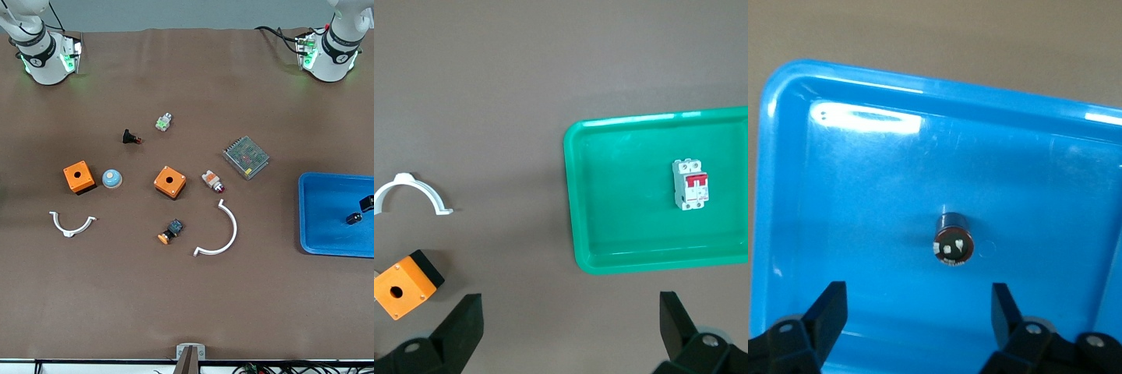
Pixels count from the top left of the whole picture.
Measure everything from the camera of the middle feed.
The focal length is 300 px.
In a straight line, how far is the green tray at pixel 589,257 from the fingertips?
A) 23 centimeters
B) 37 centimeters
C) 61 centimeters
D) 98 centimeters
B) 37 centimeters
